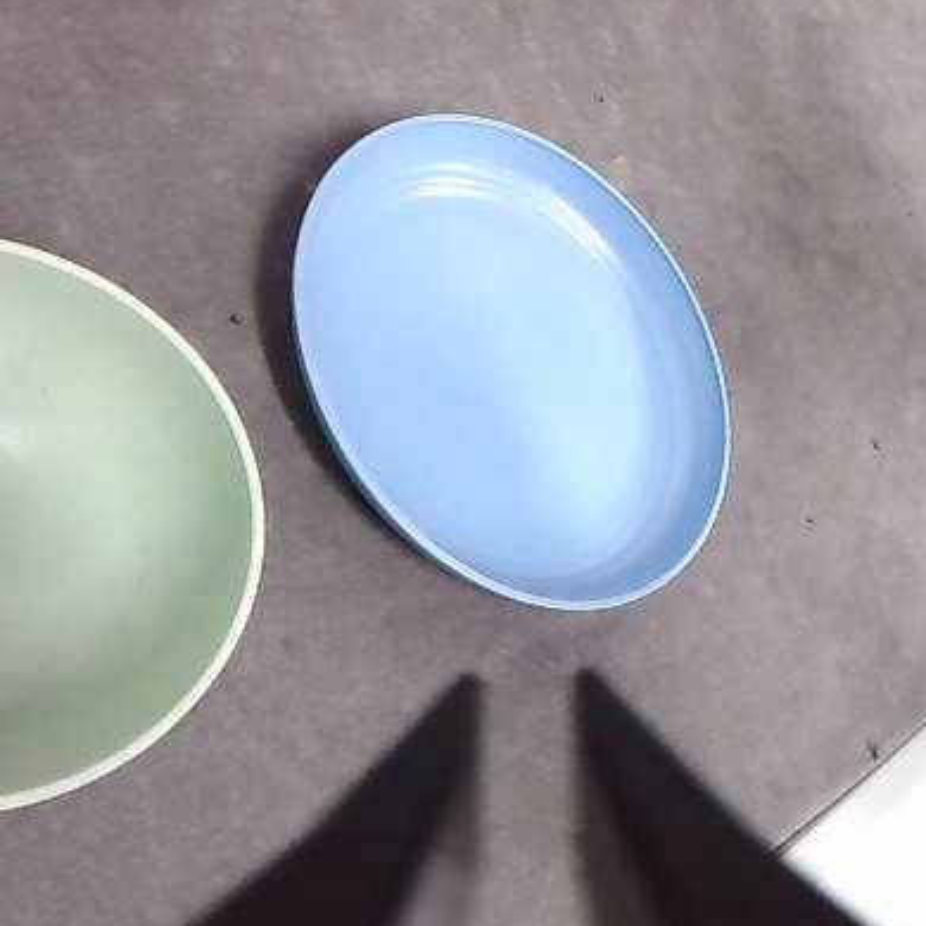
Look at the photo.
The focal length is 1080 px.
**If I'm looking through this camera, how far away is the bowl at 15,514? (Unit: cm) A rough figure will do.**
30

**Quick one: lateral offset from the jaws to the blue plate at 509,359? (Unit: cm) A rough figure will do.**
left 1

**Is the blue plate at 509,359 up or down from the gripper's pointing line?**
down

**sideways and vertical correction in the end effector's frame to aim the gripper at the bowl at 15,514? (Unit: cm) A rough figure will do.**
left 14 and down 5

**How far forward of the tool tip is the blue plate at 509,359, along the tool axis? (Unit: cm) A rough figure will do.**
30

